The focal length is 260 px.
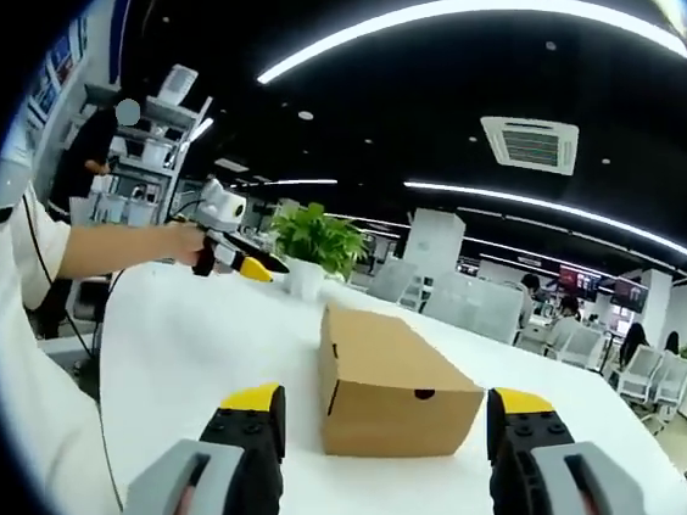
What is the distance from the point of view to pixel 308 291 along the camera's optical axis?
90.4cm

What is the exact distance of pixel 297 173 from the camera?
521.4 centimetres

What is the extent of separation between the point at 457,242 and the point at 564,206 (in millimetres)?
2436

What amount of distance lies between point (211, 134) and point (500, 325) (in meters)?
5.450

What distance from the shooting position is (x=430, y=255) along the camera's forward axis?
196.99 inches

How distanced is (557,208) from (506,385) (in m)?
3.926

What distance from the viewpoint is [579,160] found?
1722mm

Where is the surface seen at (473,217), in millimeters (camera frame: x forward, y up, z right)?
(4648, 851, 2584)

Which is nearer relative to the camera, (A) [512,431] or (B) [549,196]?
(A) [512,431]

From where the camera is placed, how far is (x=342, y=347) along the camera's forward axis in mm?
270

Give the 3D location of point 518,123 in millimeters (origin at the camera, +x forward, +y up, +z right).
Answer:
(1650, 1244, 1487)

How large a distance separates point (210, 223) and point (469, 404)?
1.394 ft

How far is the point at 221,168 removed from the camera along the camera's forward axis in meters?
5.408

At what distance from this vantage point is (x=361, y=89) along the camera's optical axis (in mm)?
2340

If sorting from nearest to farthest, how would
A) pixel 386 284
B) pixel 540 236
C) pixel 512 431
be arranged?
pixel 512 431
pixel 386 284
pixel 540 236

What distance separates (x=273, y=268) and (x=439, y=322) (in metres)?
0.882

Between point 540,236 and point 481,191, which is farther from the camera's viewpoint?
point 540,236

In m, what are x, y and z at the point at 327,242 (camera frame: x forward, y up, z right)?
(0.866, 0.050, -0.056)

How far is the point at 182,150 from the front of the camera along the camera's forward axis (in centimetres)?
181.9

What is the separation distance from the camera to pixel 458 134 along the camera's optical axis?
2515 mm

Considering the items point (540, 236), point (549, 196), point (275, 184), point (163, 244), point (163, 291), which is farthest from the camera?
point (275, 184)

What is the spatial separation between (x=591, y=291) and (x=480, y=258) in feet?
8.487

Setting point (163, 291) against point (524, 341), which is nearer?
point (163, 291)
